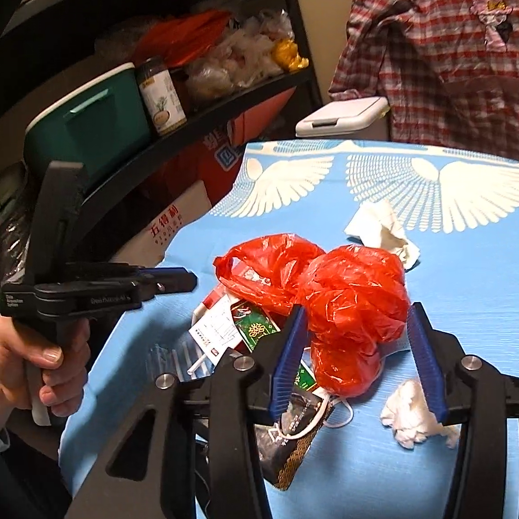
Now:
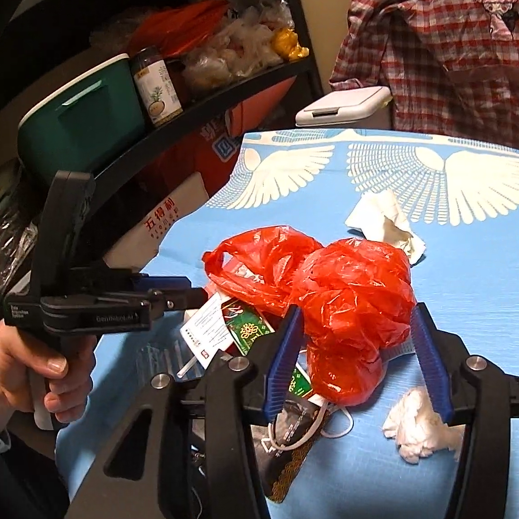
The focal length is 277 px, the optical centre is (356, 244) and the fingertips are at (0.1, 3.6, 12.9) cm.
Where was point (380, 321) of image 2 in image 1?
[377, 317]
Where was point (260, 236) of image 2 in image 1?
[268, 242]
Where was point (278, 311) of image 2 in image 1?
[284, 311]
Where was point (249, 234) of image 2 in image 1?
[258, 241]
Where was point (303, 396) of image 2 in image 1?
[307, 390]
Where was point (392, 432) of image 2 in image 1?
[389, 421]
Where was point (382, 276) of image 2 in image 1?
[379, 277]
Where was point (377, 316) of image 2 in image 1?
[375, 313]
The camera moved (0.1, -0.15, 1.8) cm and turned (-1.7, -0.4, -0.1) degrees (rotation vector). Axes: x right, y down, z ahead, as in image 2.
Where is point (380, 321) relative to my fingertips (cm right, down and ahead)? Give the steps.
In image 1: (377, 317)
Lens distortion: small
Corrected for the turn = (377, 317) rotated by (1.7, 0.4, 0.1) degrees = (379, 308)
Disparity in y = 308 − 321 = -13 px
Pixels from centre = 308 − 244 = 64 px
Depth = (focal length × move down − pixels from centre × move ahead) / disparity = (277 × (-0.15) − 64 × 1.8) / (-13) = (-41.55 − 115.2) / (-13) = -156.75 / (-13) = 12.1 cm
Right of the camera = (x − centre x) × depth / focal length = (380 − 356) × 12.1 / 277 = 1.0 cm
Down from the camera = (y − centre y) × depth / focal length = (321 − 244) × 12.1 / 277 = 3.4 cm
From the fingertips = (right, down, depth) − fingertips = (1.0, 3.4, 12.1) − (0.1, 3.6, 12.9) = (0.9, -0.2, -0.8) cm
Between the fingers? yes
